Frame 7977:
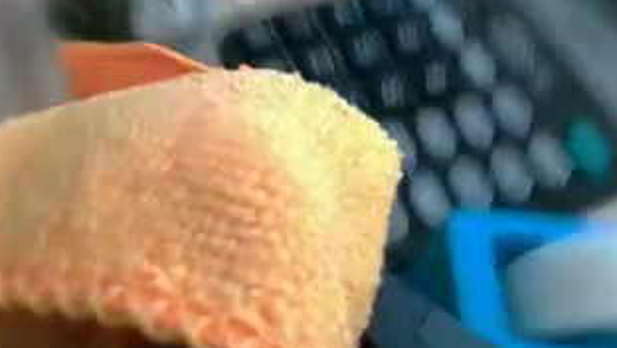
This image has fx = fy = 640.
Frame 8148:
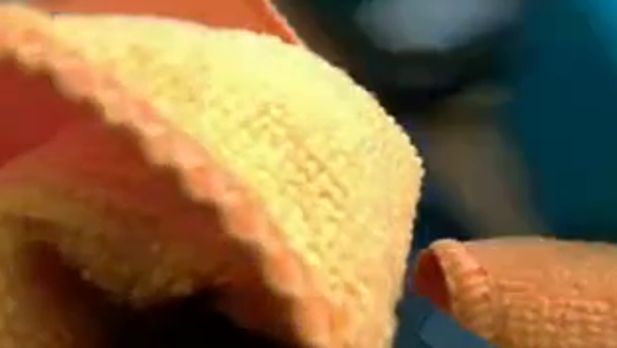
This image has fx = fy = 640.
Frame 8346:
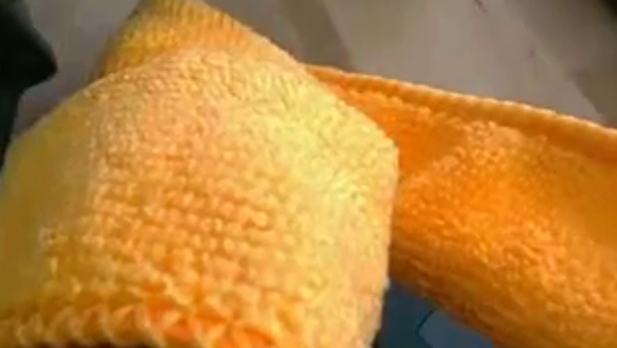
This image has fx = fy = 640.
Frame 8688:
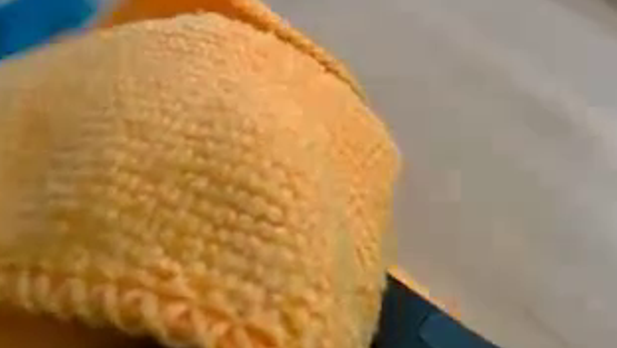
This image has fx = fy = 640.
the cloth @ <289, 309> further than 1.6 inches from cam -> yes
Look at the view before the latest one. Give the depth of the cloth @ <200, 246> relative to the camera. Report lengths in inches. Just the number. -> 2.5
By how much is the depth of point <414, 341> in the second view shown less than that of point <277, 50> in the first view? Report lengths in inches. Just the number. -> 6.6
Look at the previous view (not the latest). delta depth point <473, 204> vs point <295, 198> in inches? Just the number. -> 1.4
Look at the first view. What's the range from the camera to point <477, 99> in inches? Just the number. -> 8.8
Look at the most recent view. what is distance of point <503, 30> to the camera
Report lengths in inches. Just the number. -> 13.2
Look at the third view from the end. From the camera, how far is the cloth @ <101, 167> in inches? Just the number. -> 2.5
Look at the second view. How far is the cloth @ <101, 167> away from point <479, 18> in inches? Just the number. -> 3.6
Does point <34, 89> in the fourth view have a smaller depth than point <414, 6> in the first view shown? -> yes
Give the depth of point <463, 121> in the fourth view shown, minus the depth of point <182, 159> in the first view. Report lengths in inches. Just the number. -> 9.1
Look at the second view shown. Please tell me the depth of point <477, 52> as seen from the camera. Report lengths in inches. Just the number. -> 5.2
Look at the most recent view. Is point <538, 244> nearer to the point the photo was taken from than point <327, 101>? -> no
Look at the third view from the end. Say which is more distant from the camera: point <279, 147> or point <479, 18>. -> point <479, 18>
